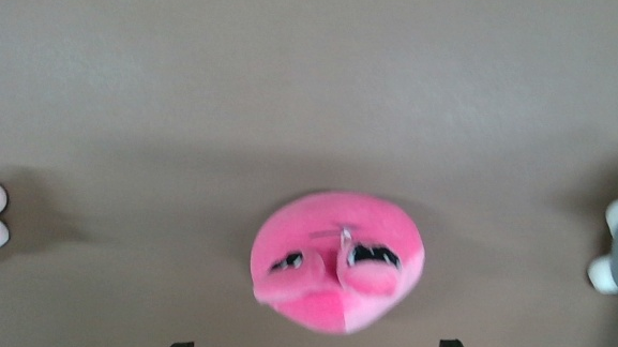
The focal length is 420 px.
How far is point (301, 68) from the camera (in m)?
0.492
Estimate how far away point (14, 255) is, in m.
0.570
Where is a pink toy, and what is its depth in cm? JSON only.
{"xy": [336, 257], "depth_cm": 36.7}
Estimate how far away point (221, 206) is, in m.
0.530
